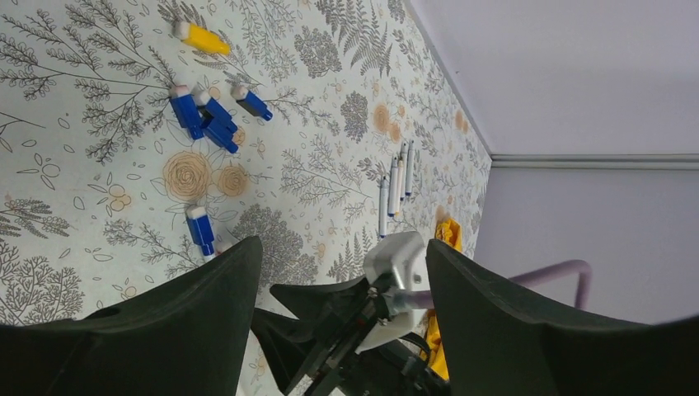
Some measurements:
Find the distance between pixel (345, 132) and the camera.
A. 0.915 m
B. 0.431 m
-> B.
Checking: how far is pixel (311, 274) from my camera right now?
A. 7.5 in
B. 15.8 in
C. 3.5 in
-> B.
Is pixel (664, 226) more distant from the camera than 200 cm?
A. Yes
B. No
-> B.
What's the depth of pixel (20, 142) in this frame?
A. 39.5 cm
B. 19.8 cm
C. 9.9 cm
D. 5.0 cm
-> B.
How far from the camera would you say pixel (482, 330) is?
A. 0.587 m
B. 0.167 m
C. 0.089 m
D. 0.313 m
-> C.
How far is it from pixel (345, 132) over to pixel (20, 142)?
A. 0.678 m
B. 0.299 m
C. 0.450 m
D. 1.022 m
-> B.
